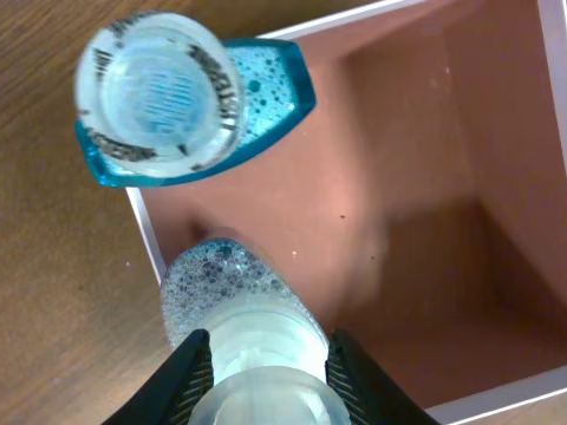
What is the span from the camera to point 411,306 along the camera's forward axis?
0.873 feet

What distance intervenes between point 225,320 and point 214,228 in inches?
5.58

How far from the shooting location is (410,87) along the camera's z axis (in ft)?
0.809

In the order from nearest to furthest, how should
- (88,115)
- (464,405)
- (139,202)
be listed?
1. (88,115)
2. (139,202)
3. (464,405)

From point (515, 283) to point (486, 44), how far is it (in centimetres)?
14.5

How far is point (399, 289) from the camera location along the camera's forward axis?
265 mm

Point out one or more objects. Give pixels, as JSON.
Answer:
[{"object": "clear bottle", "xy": [243, 313]}]

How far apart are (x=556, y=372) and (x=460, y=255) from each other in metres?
0.091

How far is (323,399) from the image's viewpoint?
0.248 ft

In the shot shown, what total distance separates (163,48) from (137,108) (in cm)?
1.2

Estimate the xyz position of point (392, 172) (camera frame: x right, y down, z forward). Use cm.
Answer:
(7.2, -2.6, 25.4)

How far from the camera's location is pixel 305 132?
0.816ft

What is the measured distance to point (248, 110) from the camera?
0.113 meters

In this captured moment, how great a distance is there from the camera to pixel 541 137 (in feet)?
0.620

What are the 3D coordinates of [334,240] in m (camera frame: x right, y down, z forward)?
(0.034, 0.019, 0.259)

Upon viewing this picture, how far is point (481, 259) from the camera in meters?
0.264

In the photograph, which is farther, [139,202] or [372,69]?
[372,69]

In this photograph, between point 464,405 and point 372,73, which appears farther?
point 372,73
